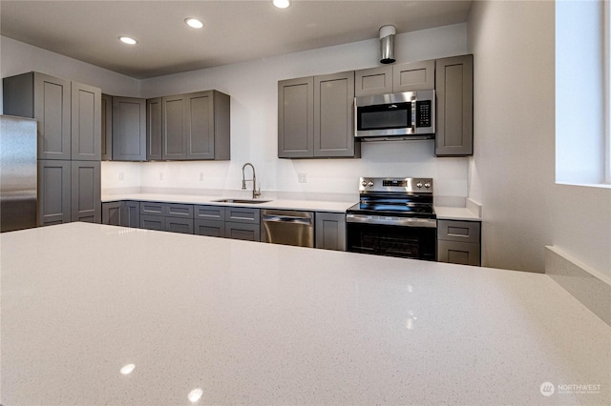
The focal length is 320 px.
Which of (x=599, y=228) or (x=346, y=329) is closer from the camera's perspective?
(x=346, y=329)

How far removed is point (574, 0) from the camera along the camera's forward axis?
0.94 meters

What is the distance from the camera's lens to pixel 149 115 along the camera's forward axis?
4.07m

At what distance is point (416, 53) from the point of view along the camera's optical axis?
123 inches

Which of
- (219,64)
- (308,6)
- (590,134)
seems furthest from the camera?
(219,64)

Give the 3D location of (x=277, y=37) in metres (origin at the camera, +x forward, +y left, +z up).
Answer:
(3.22, 0.28, 1.65)

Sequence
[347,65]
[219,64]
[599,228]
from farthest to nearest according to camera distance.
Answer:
[219,64], [347,65], [599,228]

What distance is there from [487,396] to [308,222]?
2557 mm

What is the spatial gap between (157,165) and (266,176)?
1.77m

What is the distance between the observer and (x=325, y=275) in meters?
0.91

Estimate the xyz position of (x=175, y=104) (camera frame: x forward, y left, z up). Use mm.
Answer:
(3900, 1572, 1192)

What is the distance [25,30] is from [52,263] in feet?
10.8

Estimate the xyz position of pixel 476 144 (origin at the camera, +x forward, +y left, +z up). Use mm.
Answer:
(2500, -1325, 454)

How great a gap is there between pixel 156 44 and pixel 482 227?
3.52 metres

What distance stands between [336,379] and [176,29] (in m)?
3.43

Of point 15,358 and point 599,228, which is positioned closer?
point 15,358

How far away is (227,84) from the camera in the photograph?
401 cm

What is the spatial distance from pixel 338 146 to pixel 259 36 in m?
1.35

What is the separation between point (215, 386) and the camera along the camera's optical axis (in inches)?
17.3

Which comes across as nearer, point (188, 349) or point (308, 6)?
point (188, 349)

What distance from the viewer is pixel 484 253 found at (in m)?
2.24

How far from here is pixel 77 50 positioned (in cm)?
352

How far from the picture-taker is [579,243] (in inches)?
30.9
